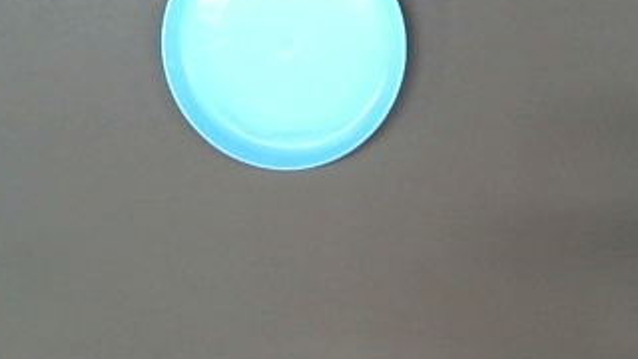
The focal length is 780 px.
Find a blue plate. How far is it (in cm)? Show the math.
Location: (284, 30)
Endpoints: (162, 44), (405, 44)
Size in the image = 405 - 162 = 243 px
Actual size ≈ 18.5 cm
Depth = focal length × actual size / size in the image = 780 × 18.5 / 243 = 59.4 cm
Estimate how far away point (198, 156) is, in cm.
61.5
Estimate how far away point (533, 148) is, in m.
0.595
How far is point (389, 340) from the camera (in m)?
0.631
